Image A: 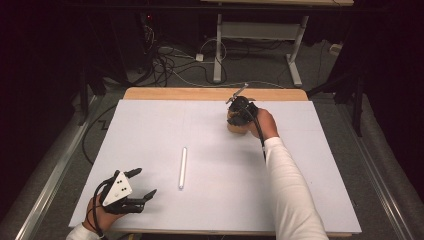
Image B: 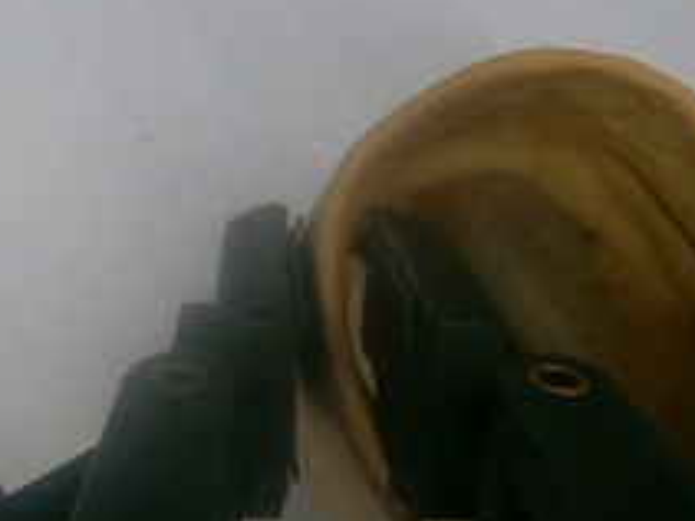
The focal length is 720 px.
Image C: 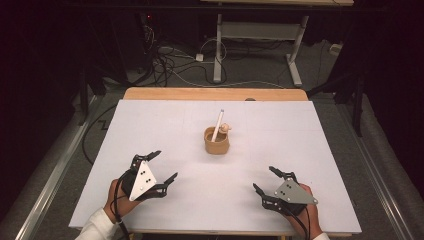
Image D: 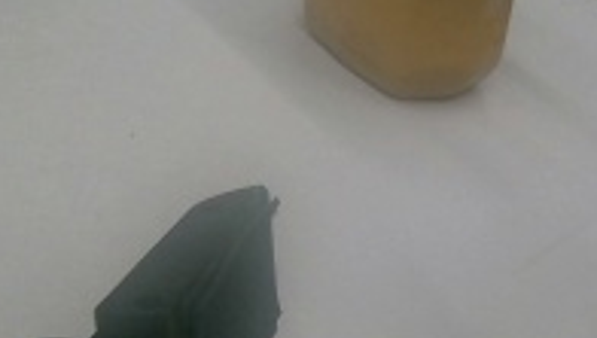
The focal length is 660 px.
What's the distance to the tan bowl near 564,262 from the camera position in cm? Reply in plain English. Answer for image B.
Somewhere near 15.0 centimetres.
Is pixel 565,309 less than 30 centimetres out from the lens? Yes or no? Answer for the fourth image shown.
yes
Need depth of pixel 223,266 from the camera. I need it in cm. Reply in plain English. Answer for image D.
It's 8.2 centimetres away.
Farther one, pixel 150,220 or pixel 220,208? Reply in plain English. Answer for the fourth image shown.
Pixel 150,220.
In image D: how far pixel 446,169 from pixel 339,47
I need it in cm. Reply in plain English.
Best guess: 6.8 centimetres.
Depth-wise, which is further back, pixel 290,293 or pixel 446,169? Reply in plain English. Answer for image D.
Pixel 446,169, by depth.
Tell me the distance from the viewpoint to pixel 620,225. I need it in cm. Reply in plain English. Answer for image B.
The camera is 14.2 centimetres from pixel 620,225.
